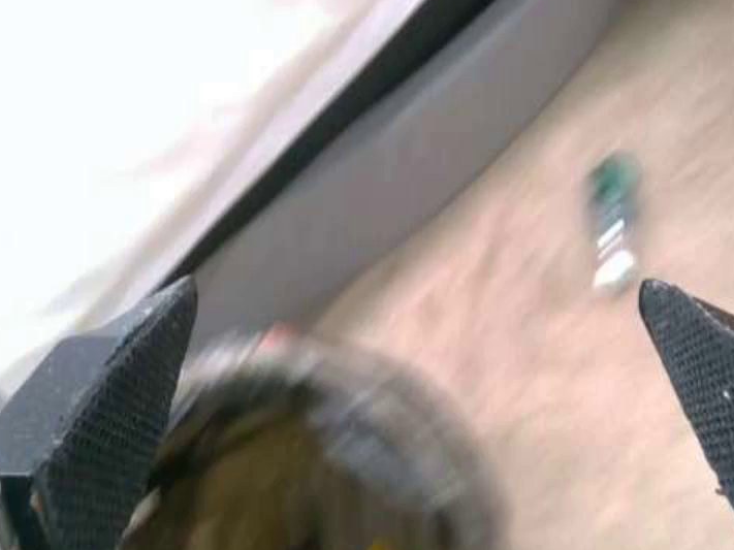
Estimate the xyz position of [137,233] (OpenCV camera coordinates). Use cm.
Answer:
(-27.5, -3.7, 60.3)

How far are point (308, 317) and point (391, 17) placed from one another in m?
0.399

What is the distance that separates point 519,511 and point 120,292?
52.6cm

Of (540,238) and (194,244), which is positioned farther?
(540,238)

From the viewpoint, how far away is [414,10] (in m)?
0.694

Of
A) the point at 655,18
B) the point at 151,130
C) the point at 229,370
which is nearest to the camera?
the point at 229,370

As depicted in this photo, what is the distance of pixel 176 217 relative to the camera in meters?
0.618

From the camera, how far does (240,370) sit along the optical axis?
0.319 meters

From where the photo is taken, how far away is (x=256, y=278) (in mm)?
785

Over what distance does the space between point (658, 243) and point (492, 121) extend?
306 mm

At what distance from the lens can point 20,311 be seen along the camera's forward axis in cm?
56.6

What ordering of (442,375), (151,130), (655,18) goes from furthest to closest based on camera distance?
1. (655,18)
2. (442,375)
3. (151,130)

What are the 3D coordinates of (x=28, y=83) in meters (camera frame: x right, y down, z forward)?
(-0.343, -0.146, 0.510)

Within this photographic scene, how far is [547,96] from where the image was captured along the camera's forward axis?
0.955 metres

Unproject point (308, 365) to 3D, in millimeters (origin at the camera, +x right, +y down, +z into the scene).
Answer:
(-38, 44, 325)

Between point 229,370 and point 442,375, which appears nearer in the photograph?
point 229,370

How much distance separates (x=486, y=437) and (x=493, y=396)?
0.166 ft

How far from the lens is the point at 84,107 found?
53.3cm

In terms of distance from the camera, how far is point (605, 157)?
2.848ft

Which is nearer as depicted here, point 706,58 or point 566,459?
point 566,459

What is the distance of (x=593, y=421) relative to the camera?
0.626 meters

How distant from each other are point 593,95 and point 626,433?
1.808ft

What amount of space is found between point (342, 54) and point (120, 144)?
0.923ft
